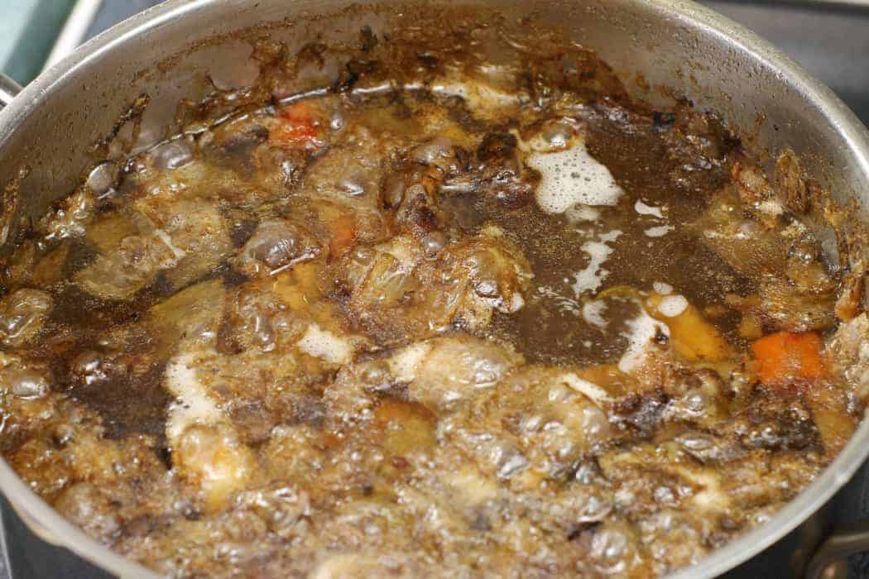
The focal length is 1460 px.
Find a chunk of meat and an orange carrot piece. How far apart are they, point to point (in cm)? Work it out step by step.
Chunk of meat: pixel (432, 286), depth: about 48.9 cm
Orange carrot piece: pixel (788, 357), depth: about 47.1 cm
Offset across the image: about 11.8 cm
Depth offset = 48.9 - 47.1 = 1.8 cm
Total distance = sqrt(offset across the image^2 + depth offset^2) = sqrt(11.8^2 + 1.8^2) = 11.9 cm
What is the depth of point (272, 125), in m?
0.56
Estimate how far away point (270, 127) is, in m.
0.56
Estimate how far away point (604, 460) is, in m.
0.44
